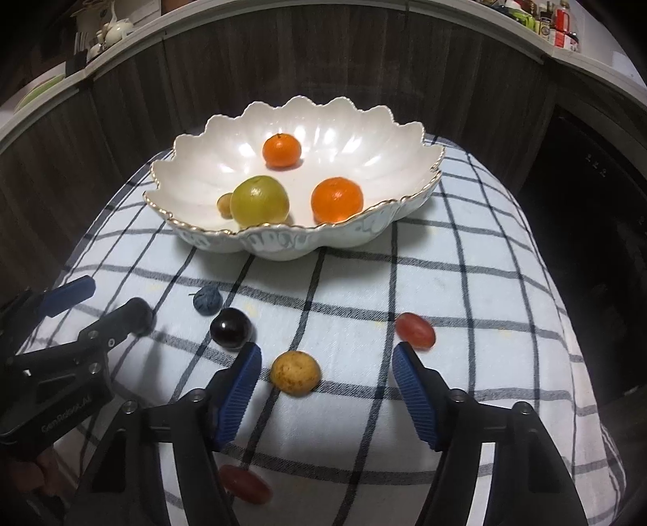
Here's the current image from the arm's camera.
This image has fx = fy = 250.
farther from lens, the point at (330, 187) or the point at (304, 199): point at (304, 199)
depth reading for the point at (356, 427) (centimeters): 12.4
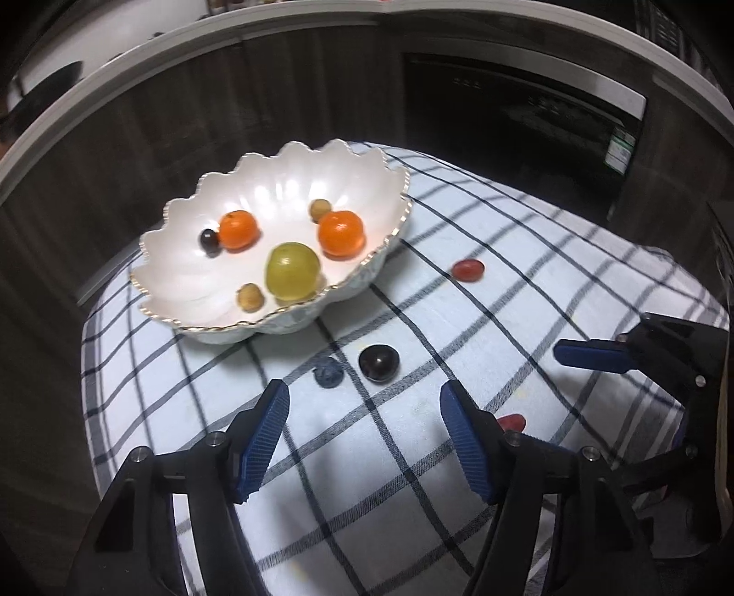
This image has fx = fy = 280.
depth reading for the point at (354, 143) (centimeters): 44.2
